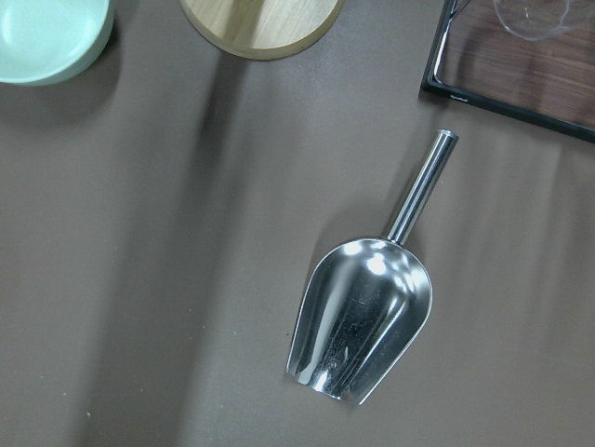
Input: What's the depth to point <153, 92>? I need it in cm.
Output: Maybe 36.9 centimeters.
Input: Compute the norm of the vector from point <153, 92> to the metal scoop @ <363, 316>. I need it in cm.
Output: Somewhere around 26.0 centimeters.
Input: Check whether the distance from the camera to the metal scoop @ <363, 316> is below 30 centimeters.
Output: no
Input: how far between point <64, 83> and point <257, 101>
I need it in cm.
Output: Estimated: 16.4 centimeters.
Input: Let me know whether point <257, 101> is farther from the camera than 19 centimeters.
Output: yes
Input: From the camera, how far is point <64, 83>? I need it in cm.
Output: 36.6 centimeters, roughly.
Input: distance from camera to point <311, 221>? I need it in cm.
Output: 37.6 centimeters.
